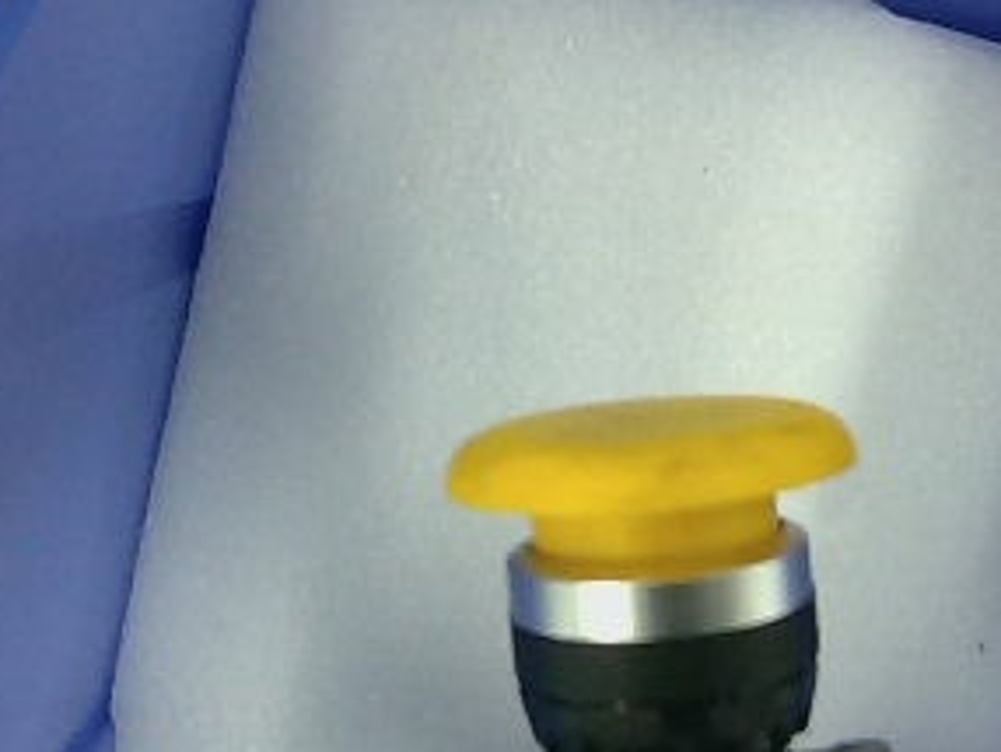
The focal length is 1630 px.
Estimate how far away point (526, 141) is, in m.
0.245
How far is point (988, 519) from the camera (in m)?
0.258
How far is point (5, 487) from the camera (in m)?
0.176
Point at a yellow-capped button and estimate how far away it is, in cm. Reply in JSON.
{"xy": [652, 487], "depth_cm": 14.8}
